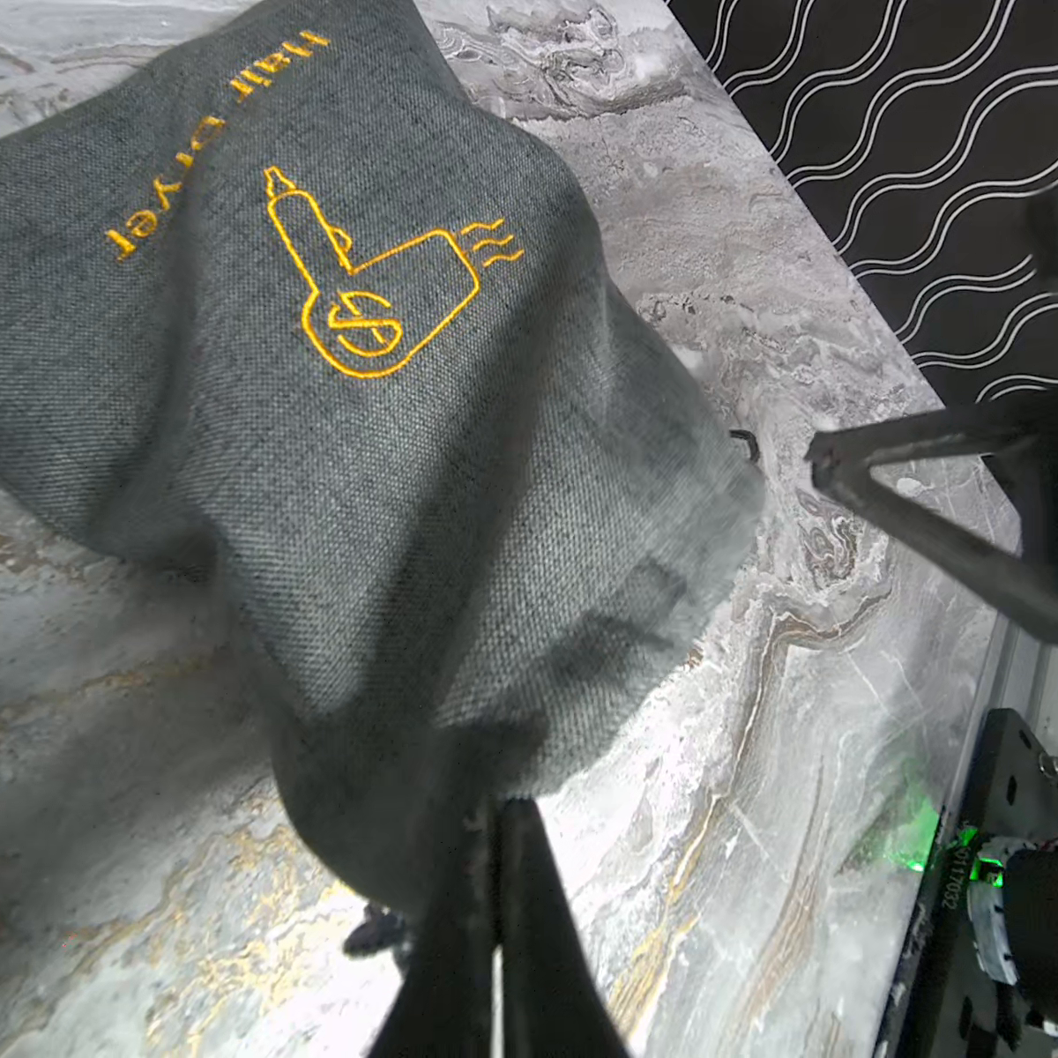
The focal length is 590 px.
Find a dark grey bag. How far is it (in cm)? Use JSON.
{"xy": [249, 310], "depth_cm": 16.5}
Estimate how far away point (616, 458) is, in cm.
15.1
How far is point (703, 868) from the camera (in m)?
0.220
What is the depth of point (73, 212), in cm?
18.0
